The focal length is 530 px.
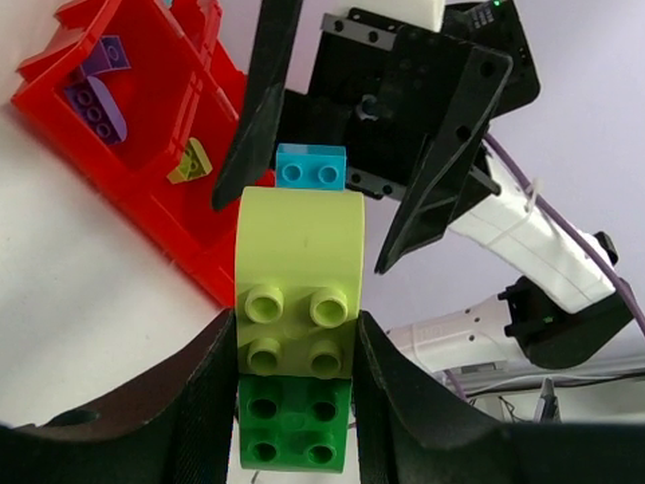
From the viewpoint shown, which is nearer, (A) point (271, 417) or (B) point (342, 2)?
(A) point (271, 417)

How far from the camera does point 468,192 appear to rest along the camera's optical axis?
403mm

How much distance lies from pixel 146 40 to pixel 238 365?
484 millimetres

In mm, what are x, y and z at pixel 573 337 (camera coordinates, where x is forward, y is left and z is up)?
(504, -242, -92)

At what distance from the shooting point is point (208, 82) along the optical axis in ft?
1.872

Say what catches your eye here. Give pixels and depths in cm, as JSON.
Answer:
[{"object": "purple brick", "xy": [98, 105], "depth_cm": 47.4}, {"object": "red tray", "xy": [142, 192], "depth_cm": 48.2}]

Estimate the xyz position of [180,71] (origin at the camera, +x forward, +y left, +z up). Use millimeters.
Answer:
(553, 150, 179)

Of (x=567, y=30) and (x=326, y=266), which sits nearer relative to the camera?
(x=326, y=266)

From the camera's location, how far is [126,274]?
0.501m

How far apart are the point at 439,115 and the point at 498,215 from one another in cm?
17.8

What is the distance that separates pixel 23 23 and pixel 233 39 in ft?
1.275

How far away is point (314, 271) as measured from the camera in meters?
0.127

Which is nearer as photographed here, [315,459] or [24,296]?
[315,459]

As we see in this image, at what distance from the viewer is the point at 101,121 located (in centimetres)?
48.1

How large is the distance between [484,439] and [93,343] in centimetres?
45.7

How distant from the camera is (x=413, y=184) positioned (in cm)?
25.1

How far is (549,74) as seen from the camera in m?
0.728

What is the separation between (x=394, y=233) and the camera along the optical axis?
241 millimetres
